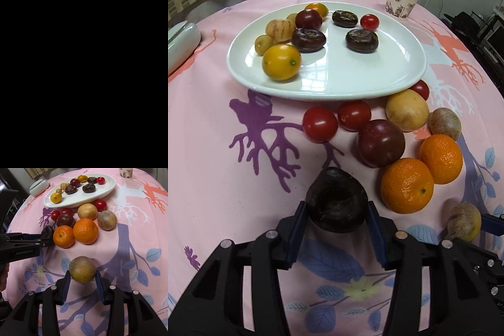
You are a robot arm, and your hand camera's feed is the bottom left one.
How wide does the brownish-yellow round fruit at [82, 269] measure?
Somewhere near 3.6 cm.

